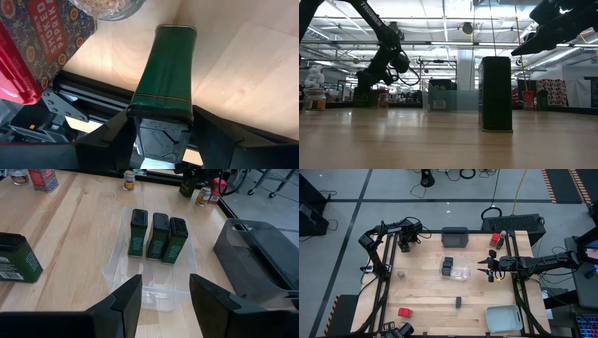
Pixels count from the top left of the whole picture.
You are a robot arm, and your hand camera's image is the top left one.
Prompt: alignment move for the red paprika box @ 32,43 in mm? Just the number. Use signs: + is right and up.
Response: -63, +50

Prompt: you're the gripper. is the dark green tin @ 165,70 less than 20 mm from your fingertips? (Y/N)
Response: N

